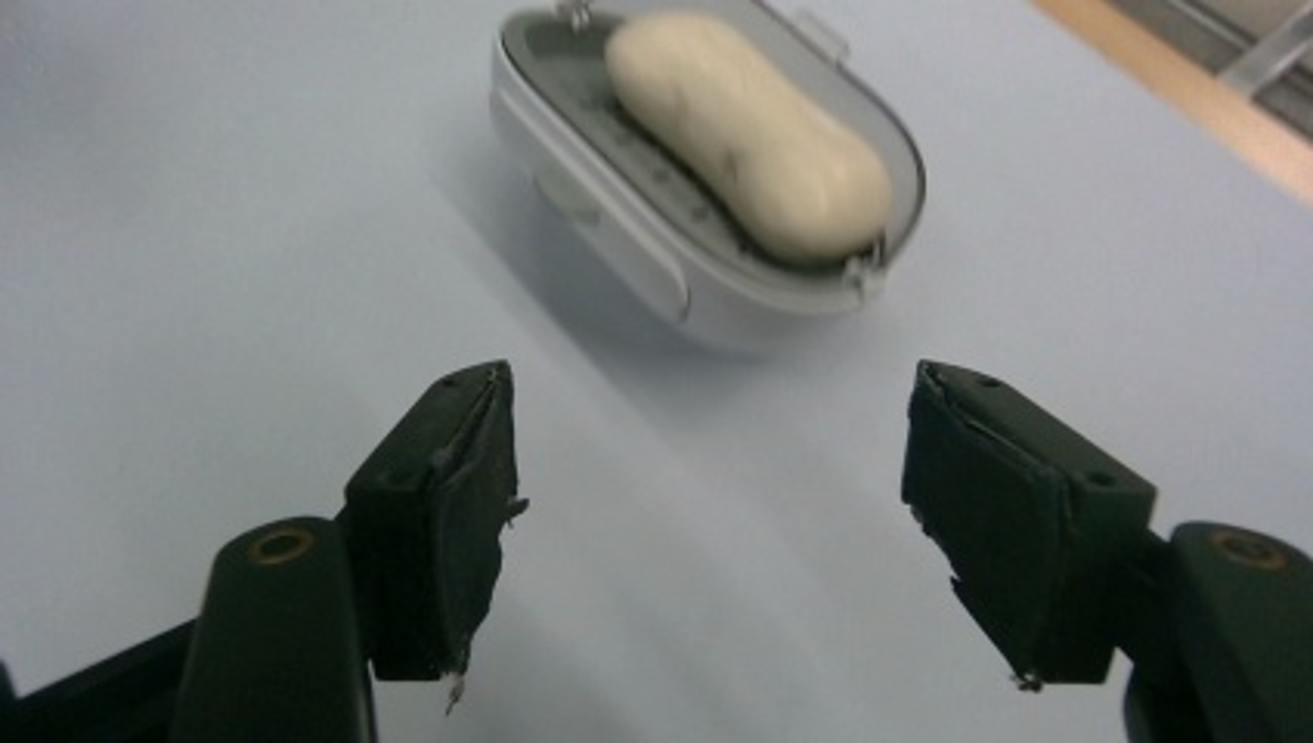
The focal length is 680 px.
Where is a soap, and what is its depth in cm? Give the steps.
Position in the image: (791, 168)
Opposite edges: (704, 177), (794, 87)
Apparent size = sqrt((794 - 704)**2 + (177 - 87)**2) = 127 px
Physical size ~ 3.5 cm
Distance from the camera = focal length * physical size / apparent size = 680 * 3.5 / 127 = 18.7 cm
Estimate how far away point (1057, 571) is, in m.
0.068
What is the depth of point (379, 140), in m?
0.239
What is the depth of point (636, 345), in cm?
21.3
